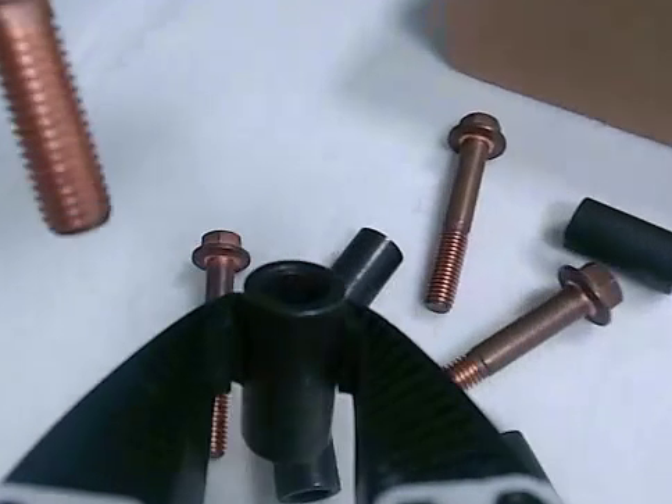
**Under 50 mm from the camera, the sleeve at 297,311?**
No

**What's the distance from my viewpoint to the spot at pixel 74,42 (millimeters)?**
Relative to the camera, the spot at pixel 74,42 sits at a depth of 314 mm.

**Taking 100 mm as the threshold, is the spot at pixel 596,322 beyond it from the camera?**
Yes

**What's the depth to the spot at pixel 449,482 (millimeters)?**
The spot at pixel 449,482 is at a depth of 83 mm.

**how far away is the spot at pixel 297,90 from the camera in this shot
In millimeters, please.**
The spot at pixel 297,90 sits 269 mm from the camera.

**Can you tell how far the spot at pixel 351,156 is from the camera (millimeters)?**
The camera is separated from the spot at pixel 351,156 by 245 mm.

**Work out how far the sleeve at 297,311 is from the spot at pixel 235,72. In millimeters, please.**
distance from the sleeve at 297,311 to the spot at pixel 235,72 is roughly 198 mm

